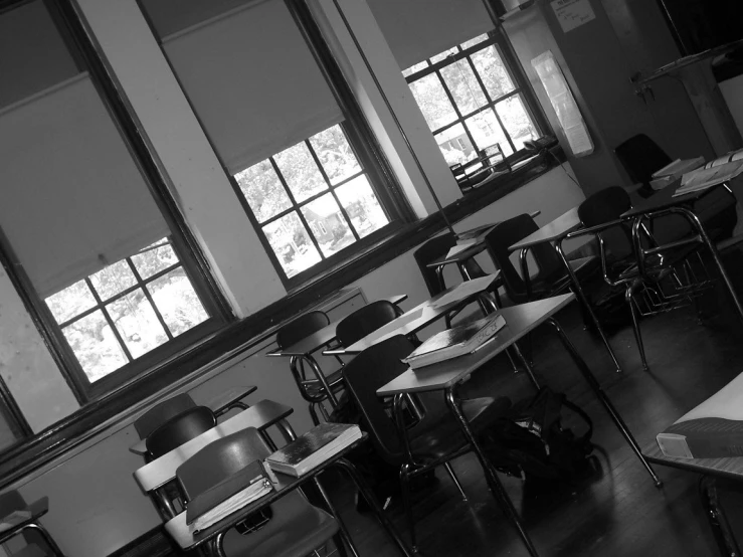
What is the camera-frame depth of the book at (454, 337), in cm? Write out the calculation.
Opposite edges: (402, 361), (505, 324)
Real span across the line of sight ≈ 40.9 cm
Span in the image = sqrt((505 - 402)^2 + (361 - 324)^2) = 109 px
Focal length ≈ 780 px
Distance from the camera = focal length * real span / span in the image = 780 * 40.9 / 109 = 292.7 cm
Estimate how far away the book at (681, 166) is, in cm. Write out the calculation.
Opposite edges: (653, 178), (702, 156)
Real span across the line of sight ≈ 30.2 cm
Span in the image = sqrt((702 - 653)^2 + (178 - 156)^2) = 54 px
Distance from the camera = focal length * real span / span in the image = 780 * 30.2 / 54 = 436.2 cm
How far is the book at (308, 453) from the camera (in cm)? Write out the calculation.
Opposite edges: (275, 471), (353, 424)
Real span across the line of sight ≈ 29.7 cm
Span in the image = sqrt((353 - 275)^2 + (471 - 424)^2) = 91 px
Distance from the camera = focal length * real span / span in the image = 780 * 29.7 / 91 = 254.6 cm
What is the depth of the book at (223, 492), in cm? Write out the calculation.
Opposite edges: (186, 520), (268, 473)
Real span across the line of sight ≈ 30.0 cm
Span in the image = sqrt((268 - 186)^2 + (520 - 473)^2) = 95 px
Distance from the camera = focal length * real span / span in the image = 780 * 30.0 / 95 = 246.3 cm
